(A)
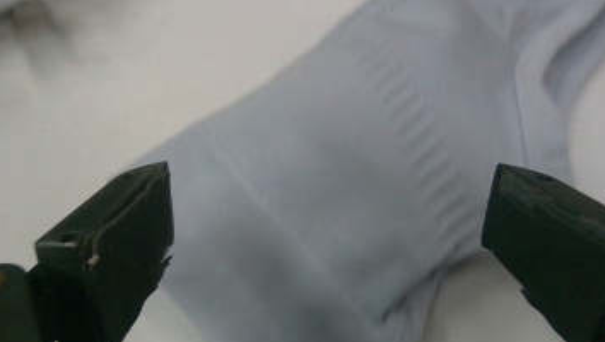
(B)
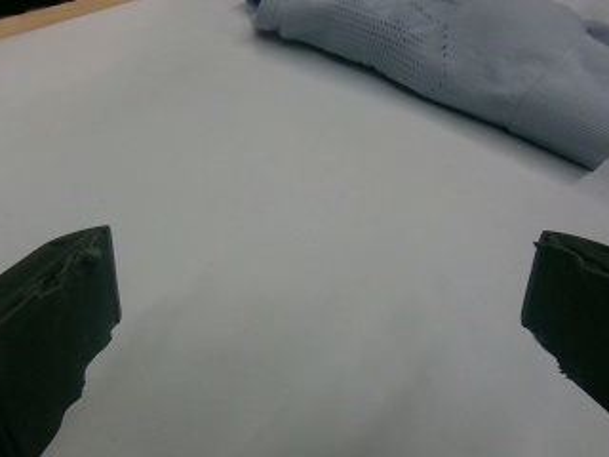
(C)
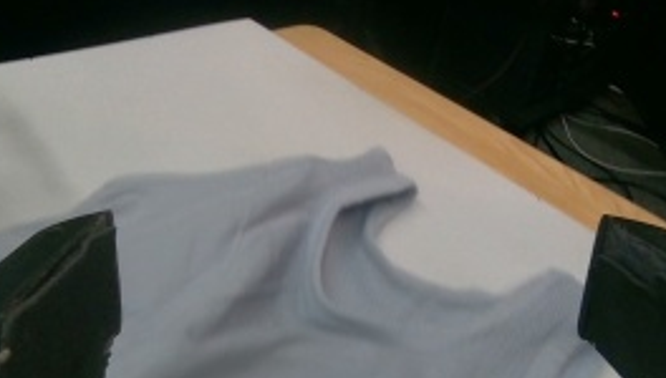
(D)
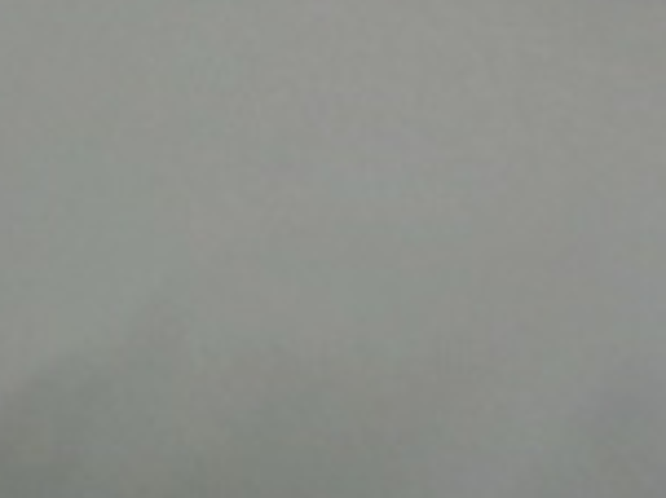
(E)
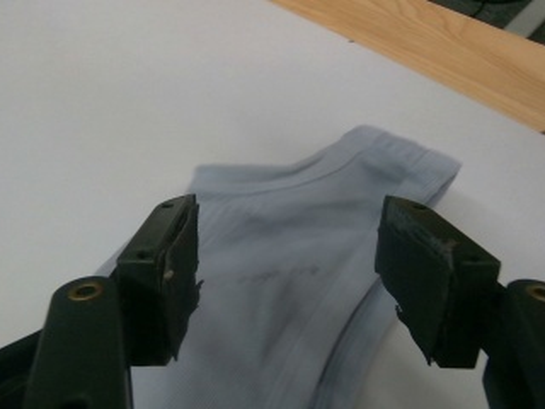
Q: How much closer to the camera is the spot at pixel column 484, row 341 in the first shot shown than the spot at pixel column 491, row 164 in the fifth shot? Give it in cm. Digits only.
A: 6.4
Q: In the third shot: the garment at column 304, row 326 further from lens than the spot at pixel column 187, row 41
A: no
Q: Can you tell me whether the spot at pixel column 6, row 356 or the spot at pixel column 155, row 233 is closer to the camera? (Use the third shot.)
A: spot at pixel column 6, row 356
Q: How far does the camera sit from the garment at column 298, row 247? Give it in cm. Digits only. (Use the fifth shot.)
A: 18.6
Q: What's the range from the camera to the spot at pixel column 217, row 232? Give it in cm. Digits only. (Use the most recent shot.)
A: 19.2
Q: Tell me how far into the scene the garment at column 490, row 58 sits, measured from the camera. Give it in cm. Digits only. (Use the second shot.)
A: 26.4
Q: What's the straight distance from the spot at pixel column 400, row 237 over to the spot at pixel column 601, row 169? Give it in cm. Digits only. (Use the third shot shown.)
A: 156.8
